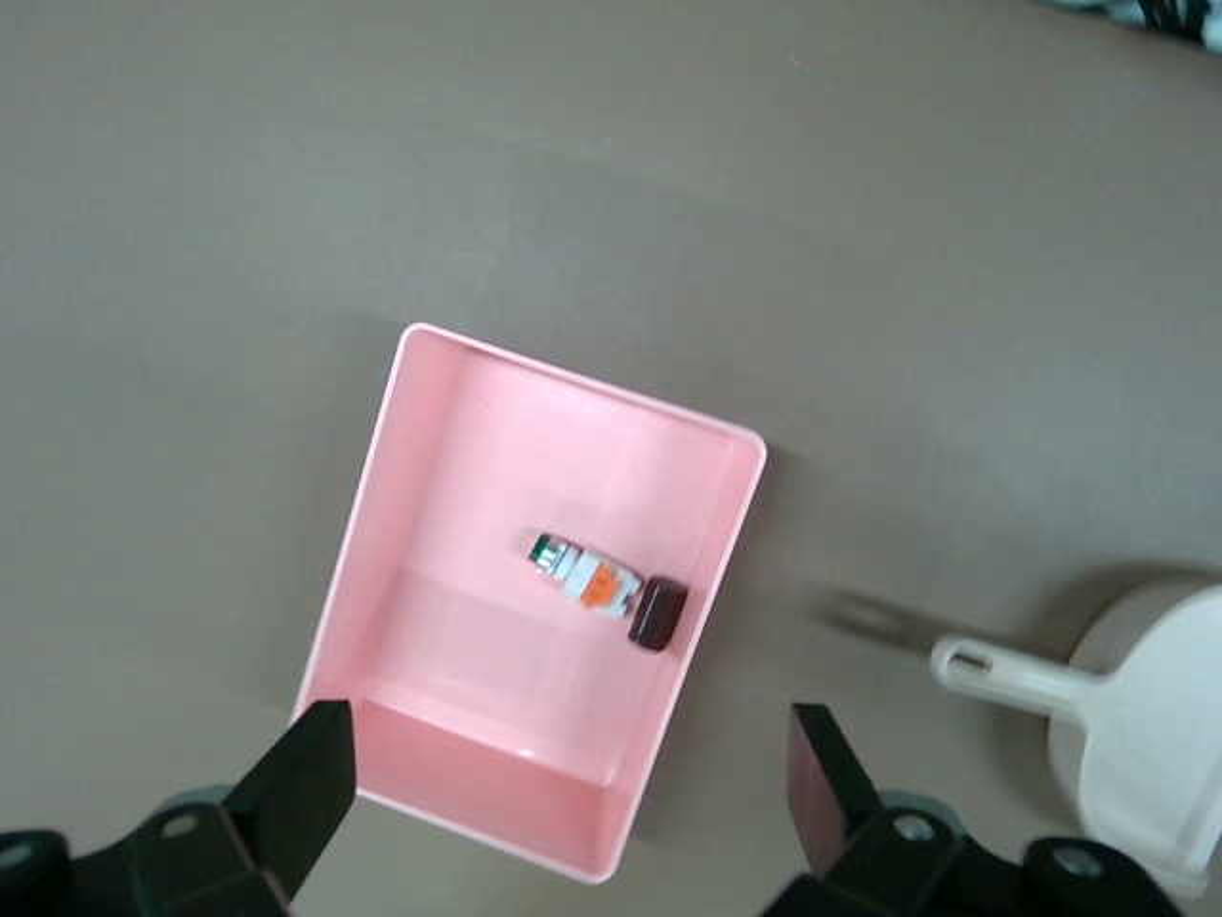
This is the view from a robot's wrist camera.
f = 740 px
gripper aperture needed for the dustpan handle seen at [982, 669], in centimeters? 3.5 centimeters
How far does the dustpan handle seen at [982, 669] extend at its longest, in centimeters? 10.7 centimeters
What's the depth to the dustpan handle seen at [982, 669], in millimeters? 508 millimeters
